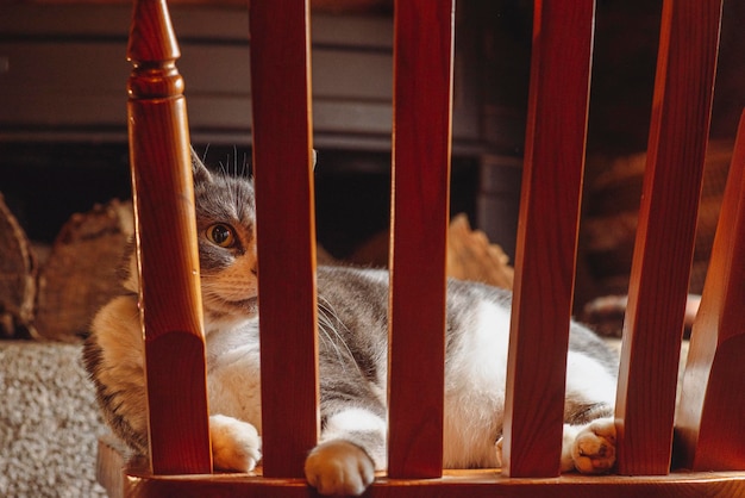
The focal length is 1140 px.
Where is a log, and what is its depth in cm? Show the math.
Location: (82, 271)
Edges: (49, 338), (116, 199)
Apparent size = sqrt((116 - 49)^2 + (338 - 199)^2) = 154 px
True size: about 16.0 cm
Depth = focal length * true size / apparent size = 1140 * 16.0 / 154 = 118.4 cm
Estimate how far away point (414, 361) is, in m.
0.507
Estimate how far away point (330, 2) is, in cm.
123.7
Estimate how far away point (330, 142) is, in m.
1.235
